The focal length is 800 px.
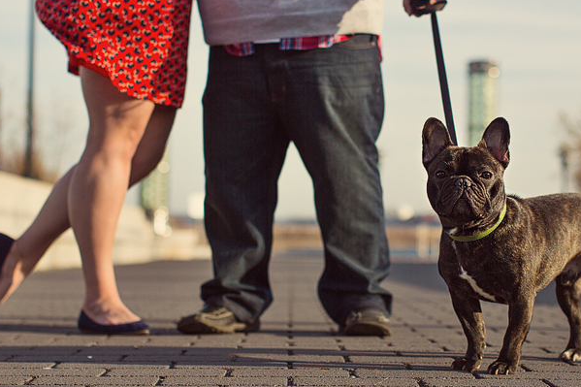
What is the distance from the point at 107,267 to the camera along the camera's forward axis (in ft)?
12.5

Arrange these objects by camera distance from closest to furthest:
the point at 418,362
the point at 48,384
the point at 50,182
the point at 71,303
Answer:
the point at 48,384 → the point at 418,362 → the point at 71,303 → the point at 50,182

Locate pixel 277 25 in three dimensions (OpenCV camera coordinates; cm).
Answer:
(-6, -82, 393)

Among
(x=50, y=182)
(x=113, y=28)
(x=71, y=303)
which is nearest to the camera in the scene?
(x=113, y=28)

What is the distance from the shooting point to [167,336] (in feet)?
12.5

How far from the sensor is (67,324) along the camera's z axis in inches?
171

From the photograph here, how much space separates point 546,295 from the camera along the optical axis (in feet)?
26.0

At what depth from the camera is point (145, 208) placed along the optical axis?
33247 millimetres

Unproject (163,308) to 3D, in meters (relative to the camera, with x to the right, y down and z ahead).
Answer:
(-0.88, 0.80, 5.59)

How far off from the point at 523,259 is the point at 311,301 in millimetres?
3880

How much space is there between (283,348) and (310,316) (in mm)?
1660

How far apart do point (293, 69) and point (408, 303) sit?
122 inches

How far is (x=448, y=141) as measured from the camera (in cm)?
300

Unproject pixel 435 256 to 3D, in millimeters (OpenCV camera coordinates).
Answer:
(7492, 3268, 41240)

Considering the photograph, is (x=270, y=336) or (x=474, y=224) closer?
(x=474, y=224)

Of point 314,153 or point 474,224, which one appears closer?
point 474,224

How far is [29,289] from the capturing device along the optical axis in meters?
7.39

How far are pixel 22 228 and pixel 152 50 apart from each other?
9.52 meters

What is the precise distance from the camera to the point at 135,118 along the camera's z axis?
384cm

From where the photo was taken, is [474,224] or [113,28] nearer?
[474,224]

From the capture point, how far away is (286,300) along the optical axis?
22.0 ft

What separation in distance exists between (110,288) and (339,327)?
1134mm

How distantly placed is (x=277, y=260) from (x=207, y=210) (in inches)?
820
